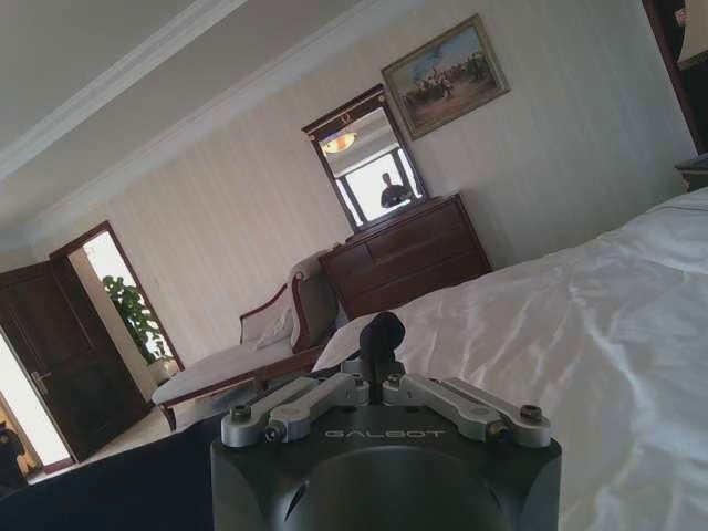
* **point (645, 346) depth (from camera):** 28.8 inches
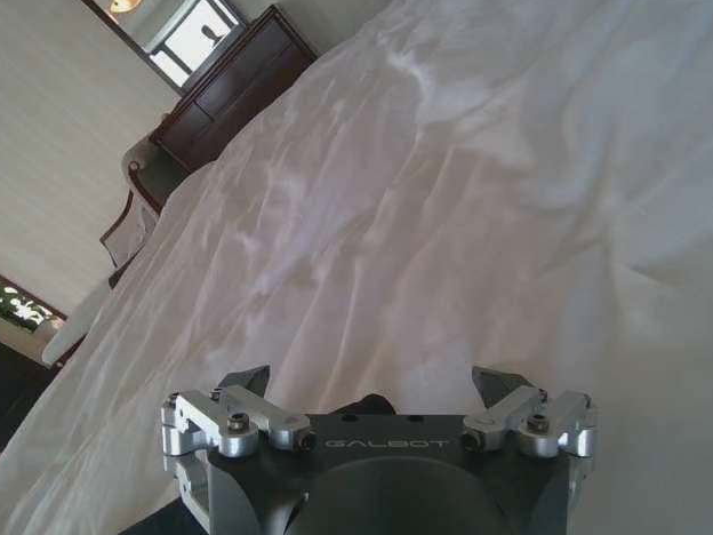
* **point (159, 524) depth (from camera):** 10.2 inches
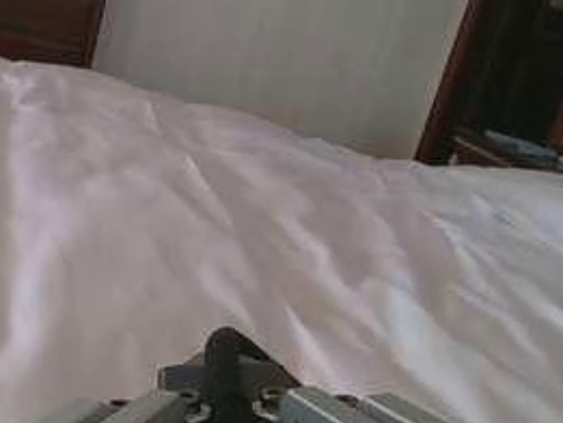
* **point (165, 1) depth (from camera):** 131.7 inches
